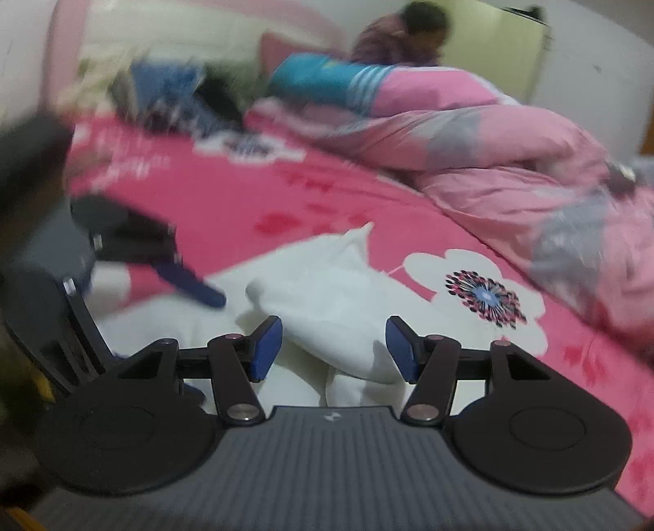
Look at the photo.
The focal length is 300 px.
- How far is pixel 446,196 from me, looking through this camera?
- 25 in
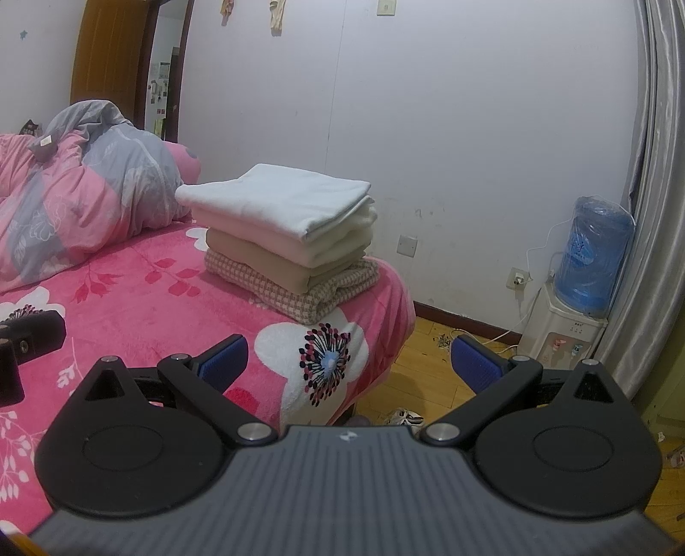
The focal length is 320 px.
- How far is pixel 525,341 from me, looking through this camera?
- 43 in
